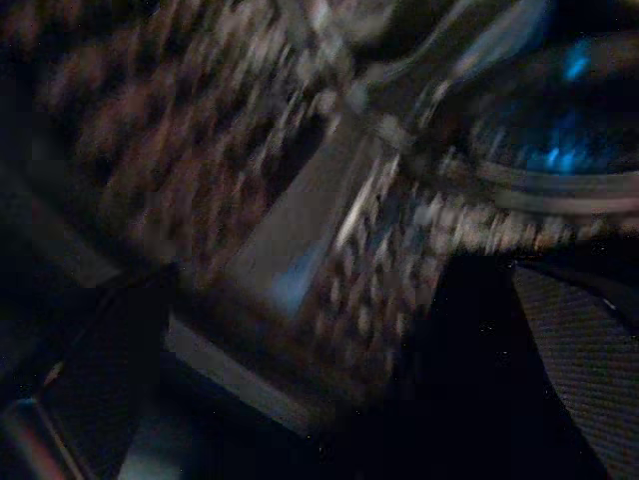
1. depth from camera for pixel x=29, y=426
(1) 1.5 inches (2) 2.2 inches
(2)
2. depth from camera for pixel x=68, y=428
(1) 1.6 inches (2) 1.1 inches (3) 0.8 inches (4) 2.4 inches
(4)
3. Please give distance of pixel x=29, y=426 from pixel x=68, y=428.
0.2 inches
